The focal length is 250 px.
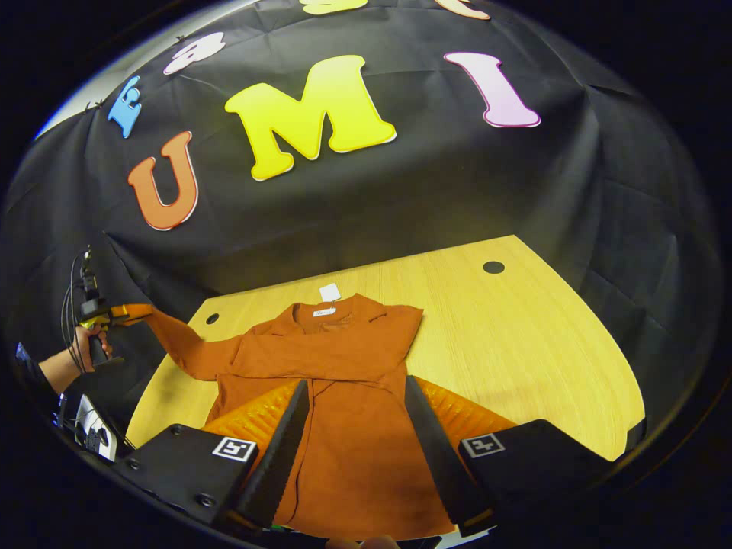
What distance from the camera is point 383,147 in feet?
1.548

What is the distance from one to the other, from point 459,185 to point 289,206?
0.418 meters

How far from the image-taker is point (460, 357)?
376mm

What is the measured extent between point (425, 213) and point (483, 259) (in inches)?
8.06

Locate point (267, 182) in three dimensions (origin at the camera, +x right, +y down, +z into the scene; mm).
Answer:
(-233, -252, 515)

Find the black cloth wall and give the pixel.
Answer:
(399, 207)

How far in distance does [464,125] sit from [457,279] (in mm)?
421

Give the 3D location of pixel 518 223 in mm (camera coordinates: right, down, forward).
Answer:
(443, -171, 596)

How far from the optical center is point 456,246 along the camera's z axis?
66.8 centimetres

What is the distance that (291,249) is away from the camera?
650 mm

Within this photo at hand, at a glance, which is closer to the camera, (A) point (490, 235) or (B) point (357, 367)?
(B) point (357, 367)

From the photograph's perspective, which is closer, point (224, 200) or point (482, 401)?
point (482, 401)

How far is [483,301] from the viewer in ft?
1.556

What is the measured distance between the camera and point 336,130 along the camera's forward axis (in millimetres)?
447

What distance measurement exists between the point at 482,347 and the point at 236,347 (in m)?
0.542

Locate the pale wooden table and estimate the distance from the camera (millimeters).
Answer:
(529, 344), 348 millimeters

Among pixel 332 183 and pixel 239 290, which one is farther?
pixel 239 290

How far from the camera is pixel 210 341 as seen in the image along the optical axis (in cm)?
56.4

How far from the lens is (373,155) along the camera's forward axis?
483 mm
